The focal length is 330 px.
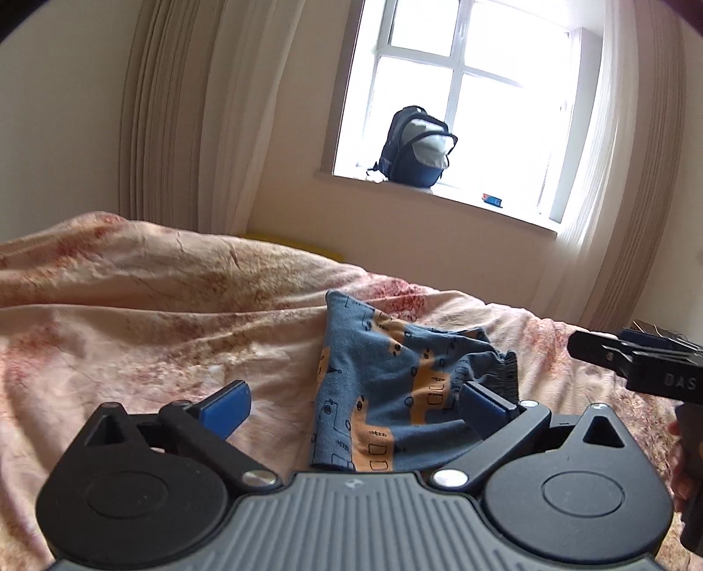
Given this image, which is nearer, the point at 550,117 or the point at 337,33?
the point at 337,33

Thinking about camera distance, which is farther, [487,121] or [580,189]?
[487,121]

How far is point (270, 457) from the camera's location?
0.252 meters

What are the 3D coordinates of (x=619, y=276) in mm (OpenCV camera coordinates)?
(1370, -150, 1287)

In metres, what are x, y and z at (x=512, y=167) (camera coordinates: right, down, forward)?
(1.109, -0.973, 1.973)

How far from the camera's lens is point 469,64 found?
1.713 m

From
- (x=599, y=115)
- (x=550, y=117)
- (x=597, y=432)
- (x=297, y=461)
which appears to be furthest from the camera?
(x=550, y=117)

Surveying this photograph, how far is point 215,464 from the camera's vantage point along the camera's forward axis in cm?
6.5

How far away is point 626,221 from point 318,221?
1.618 meters

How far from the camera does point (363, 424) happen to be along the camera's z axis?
0.281 meters

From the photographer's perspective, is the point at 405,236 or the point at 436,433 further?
the point at 405,236

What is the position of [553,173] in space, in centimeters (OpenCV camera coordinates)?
(137.7, -91.1, 183.6)

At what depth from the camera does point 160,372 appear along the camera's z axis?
0.976ft

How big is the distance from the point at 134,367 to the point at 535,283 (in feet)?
5.937

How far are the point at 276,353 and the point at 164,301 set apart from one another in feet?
0.569

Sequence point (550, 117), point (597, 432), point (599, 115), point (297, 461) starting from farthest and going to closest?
point (550, 117), point (599, 115), point (297, 461), point (597, 432)

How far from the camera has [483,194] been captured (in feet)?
5.716

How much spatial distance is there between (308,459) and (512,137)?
7.835 feet

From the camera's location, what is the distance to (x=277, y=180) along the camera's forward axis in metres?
1.576

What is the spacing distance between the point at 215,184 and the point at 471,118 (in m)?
1.702

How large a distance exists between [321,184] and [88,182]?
4.551 feet

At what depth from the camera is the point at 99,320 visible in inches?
12.74

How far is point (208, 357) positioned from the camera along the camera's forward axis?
0.336 m
